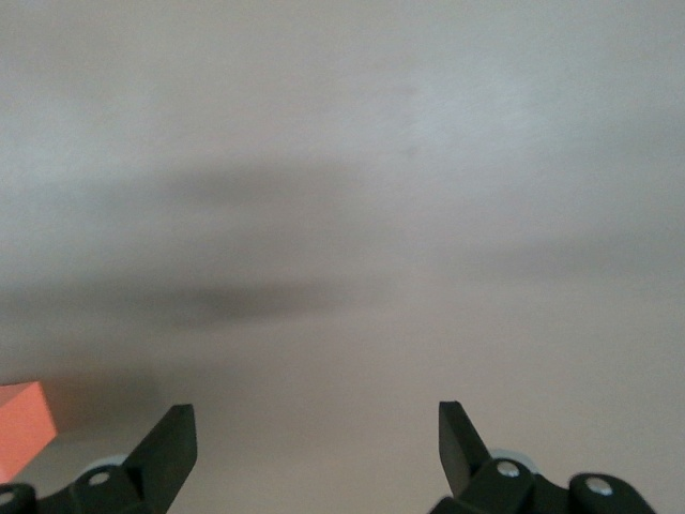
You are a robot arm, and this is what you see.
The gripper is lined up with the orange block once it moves 27.7 centimetres to the left and 11.6 centimetres down.
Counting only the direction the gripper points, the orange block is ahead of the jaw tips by 20.1 centimetres.
